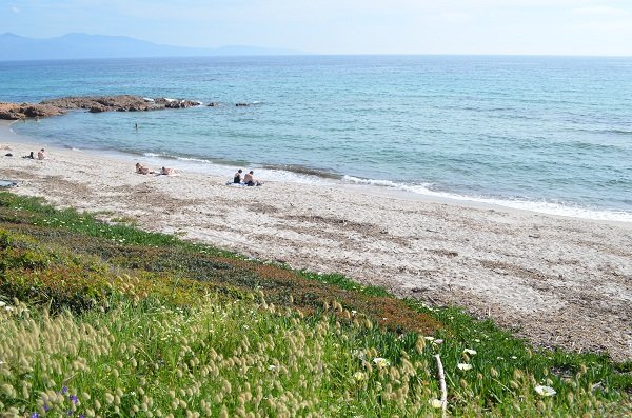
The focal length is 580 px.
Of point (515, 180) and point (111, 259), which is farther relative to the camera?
point (515, 180)

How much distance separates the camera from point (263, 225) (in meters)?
21.9

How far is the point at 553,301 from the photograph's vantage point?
1510 centimetres

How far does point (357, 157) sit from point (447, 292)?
26.4m

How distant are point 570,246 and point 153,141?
37.6 m

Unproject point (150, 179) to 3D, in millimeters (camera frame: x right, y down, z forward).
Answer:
(-8803, -1565, 30719)

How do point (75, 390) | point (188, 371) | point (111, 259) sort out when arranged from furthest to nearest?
point (111, 259) > point (188, 371) > point (75, 390)

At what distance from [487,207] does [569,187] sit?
762cm

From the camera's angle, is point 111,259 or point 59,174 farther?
point 59,174

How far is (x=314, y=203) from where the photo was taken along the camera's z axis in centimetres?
2562

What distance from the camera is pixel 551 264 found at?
18312mm

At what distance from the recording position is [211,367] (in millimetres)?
5395

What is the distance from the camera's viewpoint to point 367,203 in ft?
85.5

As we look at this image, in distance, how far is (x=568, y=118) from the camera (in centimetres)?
6038

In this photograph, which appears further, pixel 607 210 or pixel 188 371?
pixel 607 210

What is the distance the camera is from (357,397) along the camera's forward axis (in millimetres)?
5484

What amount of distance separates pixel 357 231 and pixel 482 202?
992 cm

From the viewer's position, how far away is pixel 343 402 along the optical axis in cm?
526

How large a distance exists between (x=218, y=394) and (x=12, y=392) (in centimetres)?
155

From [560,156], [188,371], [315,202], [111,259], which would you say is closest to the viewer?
[188,371]

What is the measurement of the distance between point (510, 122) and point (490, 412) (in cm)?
5627

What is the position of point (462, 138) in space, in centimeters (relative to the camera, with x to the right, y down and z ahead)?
(1222, -587, 4816)

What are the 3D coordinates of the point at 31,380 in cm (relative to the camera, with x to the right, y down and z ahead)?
(-250, 151, 508)
